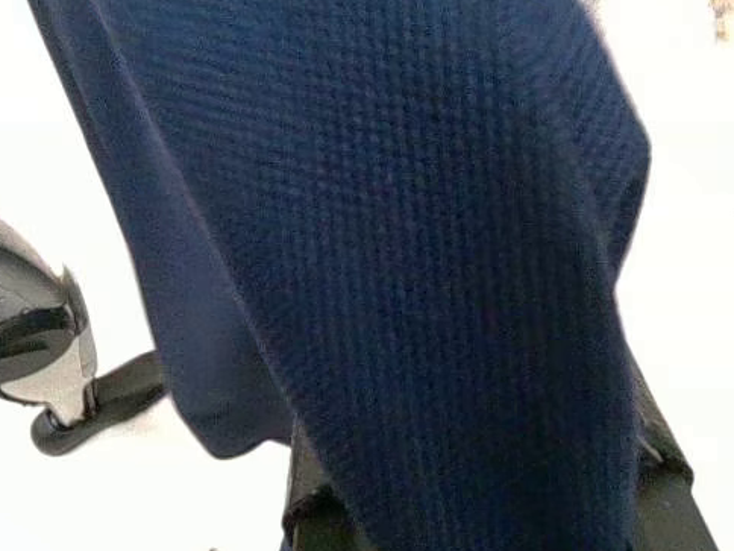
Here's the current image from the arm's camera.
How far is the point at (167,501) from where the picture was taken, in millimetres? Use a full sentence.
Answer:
The camera's distance to the point at (167,501) comes out to 740 millimetres.
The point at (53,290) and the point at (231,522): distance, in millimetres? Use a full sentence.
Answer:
The point at (231,522) lies at a distance from the point at (53,290) of about 386 millimetres.
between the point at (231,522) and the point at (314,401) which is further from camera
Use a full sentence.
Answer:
In terms of distance to the camera, between the point at (231,522) and the point at (314,401) the larger belongs to the point at (231,522).
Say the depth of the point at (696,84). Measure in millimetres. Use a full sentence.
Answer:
From where the picture was taken, the point at (696,84) is about 1094 millimetres away.
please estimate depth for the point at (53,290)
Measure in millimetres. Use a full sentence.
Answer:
The point at (53,290) is at a depth of 482 millimetres.
